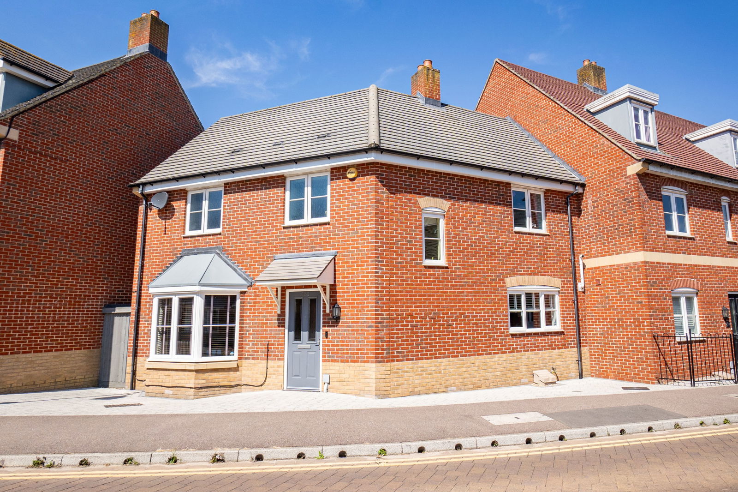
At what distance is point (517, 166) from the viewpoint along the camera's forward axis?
46.2ft

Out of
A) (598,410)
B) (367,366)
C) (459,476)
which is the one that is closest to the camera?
(459,476)

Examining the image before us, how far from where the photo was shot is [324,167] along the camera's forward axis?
12367 millimetres

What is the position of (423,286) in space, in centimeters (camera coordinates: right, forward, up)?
(143, 1194, -107)

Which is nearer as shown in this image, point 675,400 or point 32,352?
point 675,400

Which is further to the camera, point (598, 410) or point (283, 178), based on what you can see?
point (283, 178)

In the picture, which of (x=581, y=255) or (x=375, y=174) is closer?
(x=375, y=174)

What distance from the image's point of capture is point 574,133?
15656 mm

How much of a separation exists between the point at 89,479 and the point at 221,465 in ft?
5.35

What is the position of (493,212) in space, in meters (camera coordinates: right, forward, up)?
(3.66, 13.41, 0.98)

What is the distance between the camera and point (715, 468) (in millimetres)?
6039

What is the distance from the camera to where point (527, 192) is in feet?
46.9

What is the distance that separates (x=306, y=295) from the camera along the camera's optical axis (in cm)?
1223

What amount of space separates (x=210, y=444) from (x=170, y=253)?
8.13m

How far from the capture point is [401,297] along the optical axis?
11.6 meters

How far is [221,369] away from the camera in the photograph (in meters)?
12.1

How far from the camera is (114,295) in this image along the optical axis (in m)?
15.2

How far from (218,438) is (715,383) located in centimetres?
1323

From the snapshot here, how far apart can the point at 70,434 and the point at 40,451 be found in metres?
0.94

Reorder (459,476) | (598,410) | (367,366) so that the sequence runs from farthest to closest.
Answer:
(367,366) > (598,410) > (459,476)

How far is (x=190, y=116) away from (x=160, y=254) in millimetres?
8127

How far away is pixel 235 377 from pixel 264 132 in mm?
7843

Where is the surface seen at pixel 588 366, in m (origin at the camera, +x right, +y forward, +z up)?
(6.79, 14.16, -3.74)
